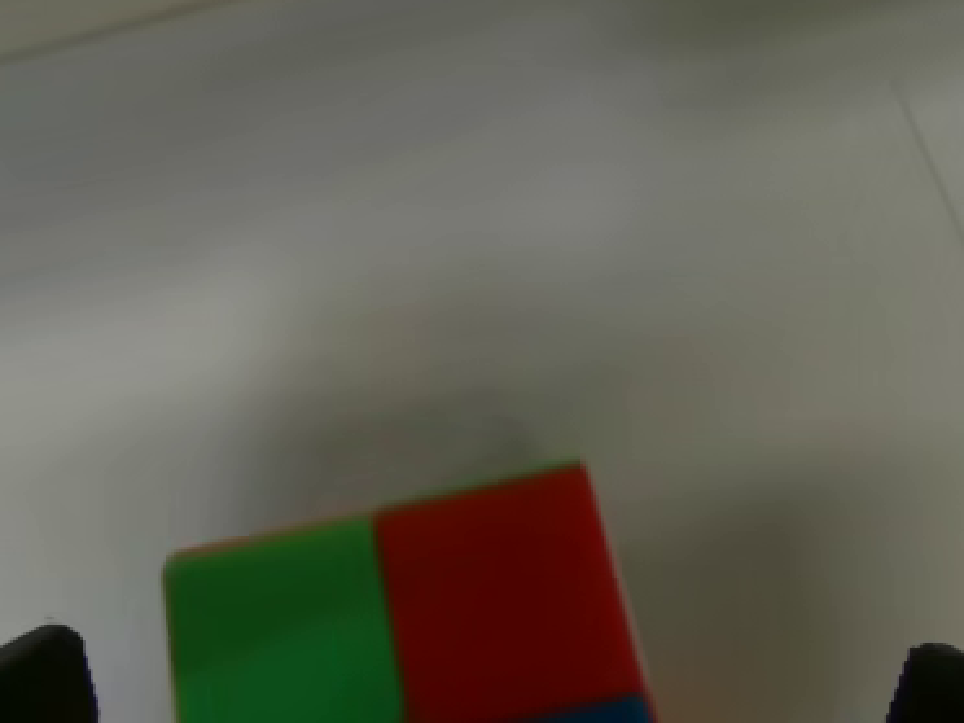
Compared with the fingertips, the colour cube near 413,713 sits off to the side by 0.4 in to the left.
